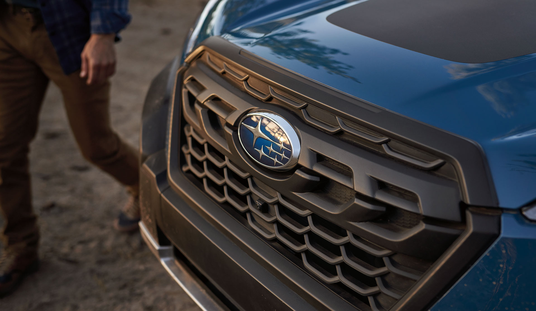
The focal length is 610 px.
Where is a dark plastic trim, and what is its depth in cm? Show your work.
Location: (375, 120)
Edges: (205, 40), (490, 178)
Apparent span = sqrt((490 - 205)^2 + (178 - 40)^2) = 317 px
Physical span ≈ 55.3 cm
Depth = focal length * physical span / apparent span = 610 * 55.3 / 317 = 106.4 cm
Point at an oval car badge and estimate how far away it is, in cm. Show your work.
Location: (269, 140)
Edges: (242, 118), (297, 162)
Apparent span = sqrt((297 - 242)^2 + (162 - 118)^2) = 70 px
Physical span ≈ 13.8 cm
Depth = focal length * physical span / apparent span = 610 * 13.8 / 70 = 120.3 cm
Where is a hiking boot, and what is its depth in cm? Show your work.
Location: (128, 216)
Edges: (121, 231), (137, 196)
Apparent span = sqrt((137 - 121)^2 + (231 - 196)^2) = 38 px
Physical span ≈ 13.6 cm
Depth = focal length * physical span / apparent span = 610 * 13.6 / 38 = 218.3 cm
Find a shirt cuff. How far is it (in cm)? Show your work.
Location: (109, 21)
Edges: (91, 23), (130, 19)
Apparent span = sqrt((130 - 91)^2 + (23 - 19)^2) = 39 px
Physical span ≈ 11.2 cm
Depth = focal length * physical span / apparent span = 610 * 11.2 / 39 = 175.2 cm
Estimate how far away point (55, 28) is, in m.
1.71
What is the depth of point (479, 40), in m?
1.19
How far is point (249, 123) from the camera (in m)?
1.23
